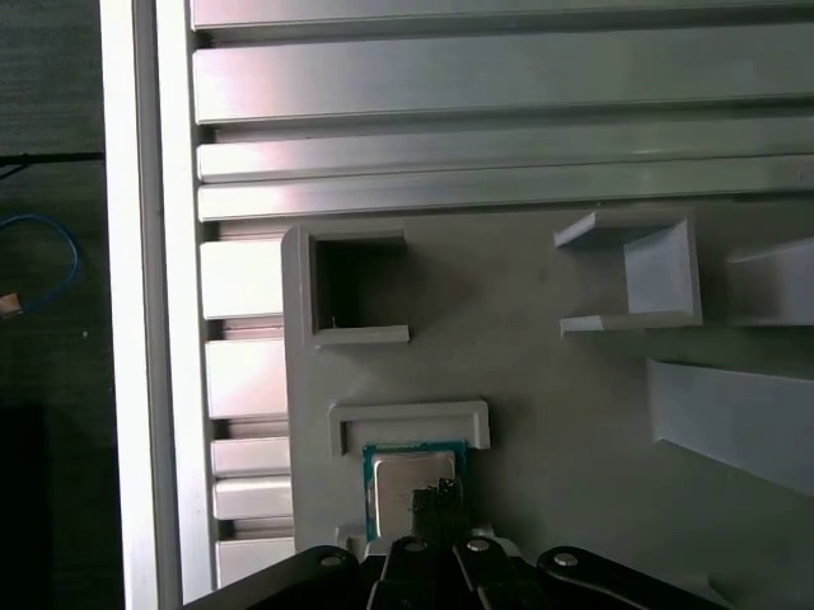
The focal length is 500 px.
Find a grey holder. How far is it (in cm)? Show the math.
Pixel: (654, 240)
Edges: (624, 211), (631, 329)
Apparent size = sqrt((631 - 624)^2 + (329 - 211)^2) = 118 px
Actual size: about 3.8 cm
Distance = focal length * actual size / apparent size = 500 * 3.8 / 118 = 16.1 cm
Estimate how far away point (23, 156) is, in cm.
92.5
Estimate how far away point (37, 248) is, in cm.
105.8
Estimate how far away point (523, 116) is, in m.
0.208
